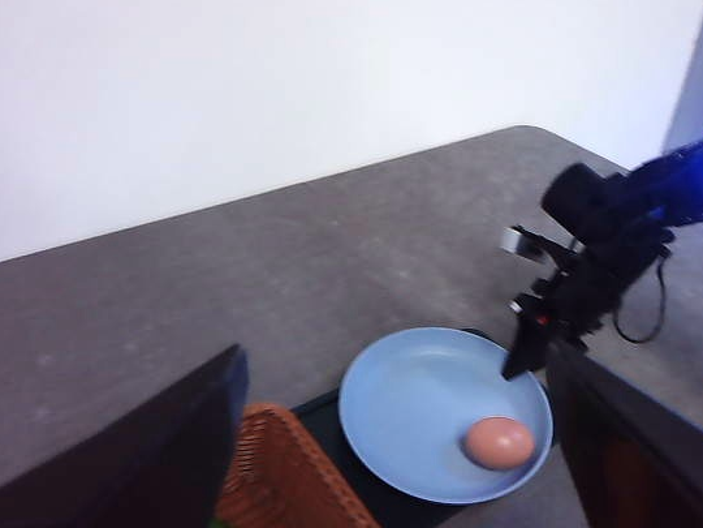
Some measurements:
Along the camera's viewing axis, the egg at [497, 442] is 53.9 centimeters out.
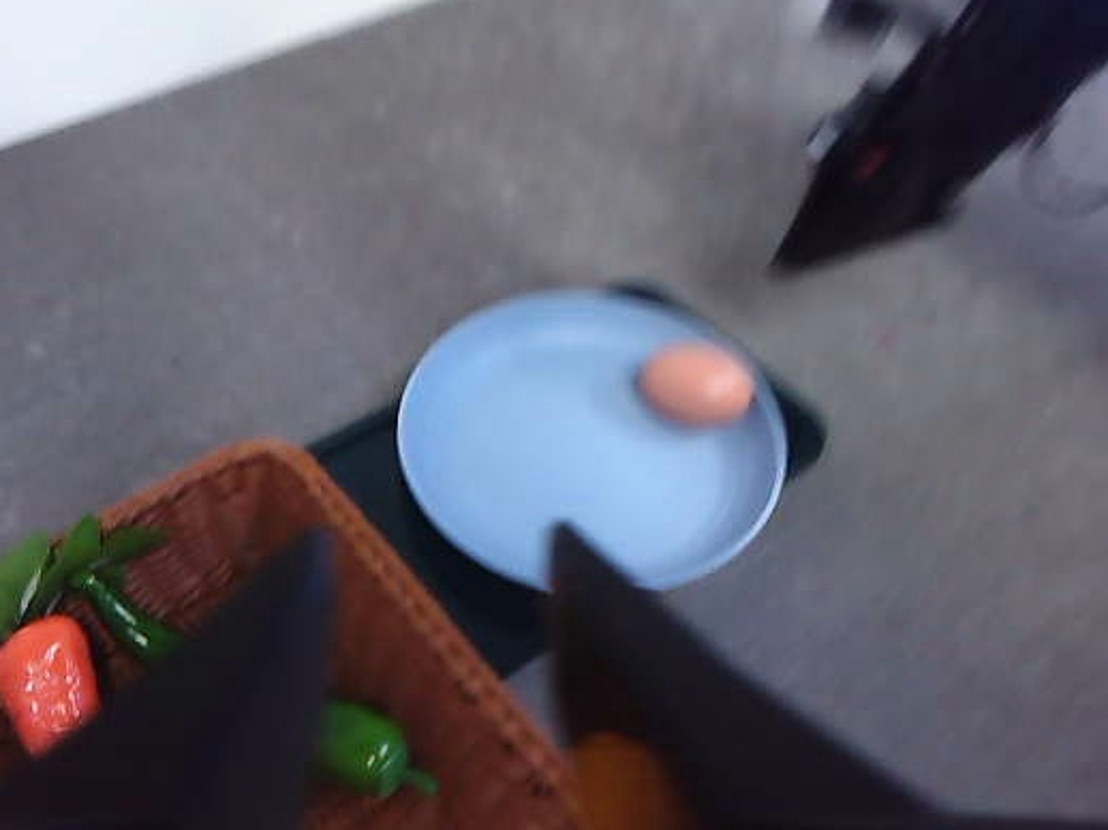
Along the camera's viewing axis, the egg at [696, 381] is 54.1 centimeters out.
